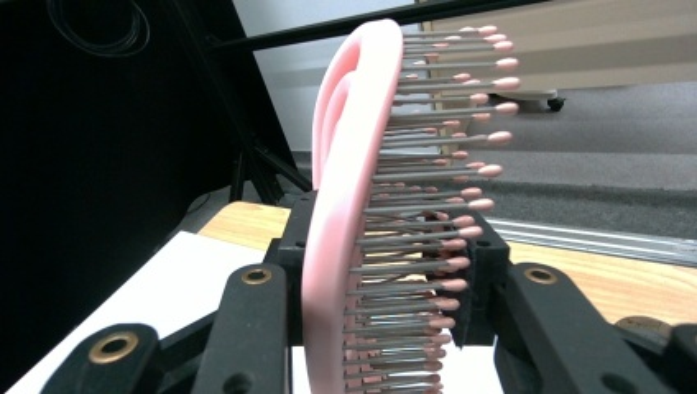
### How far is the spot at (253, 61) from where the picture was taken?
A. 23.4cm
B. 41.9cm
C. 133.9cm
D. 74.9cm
C

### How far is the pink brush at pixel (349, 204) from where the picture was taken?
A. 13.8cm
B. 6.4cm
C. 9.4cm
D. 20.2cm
B

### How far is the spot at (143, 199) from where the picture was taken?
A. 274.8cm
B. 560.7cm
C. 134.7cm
C

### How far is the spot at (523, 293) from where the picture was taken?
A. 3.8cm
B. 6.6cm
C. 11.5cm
B

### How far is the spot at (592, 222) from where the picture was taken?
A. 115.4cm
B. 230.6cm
A

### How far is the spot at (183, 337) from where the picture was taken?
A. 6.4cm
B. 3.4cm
A

